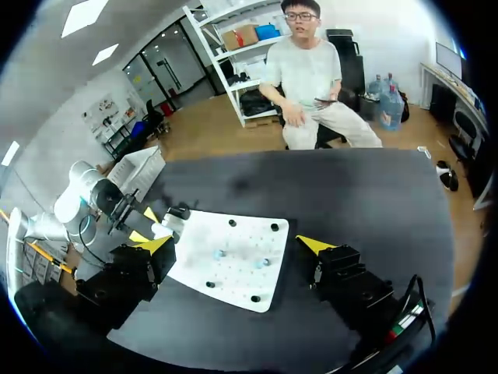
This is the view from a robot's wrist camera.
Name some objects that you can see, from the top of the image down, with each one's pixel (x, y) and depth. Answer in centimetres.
1. white metal shelf: [270, 41], 110.8 cm
2. white metal shelf: [247, 84], 158.1 cm
3. black office chair: [153, 119], 310.6 cm
4. white plastic crate: [139, 170], 47.8 cm
5. white perforated board: [235, 260], 25.4 cm

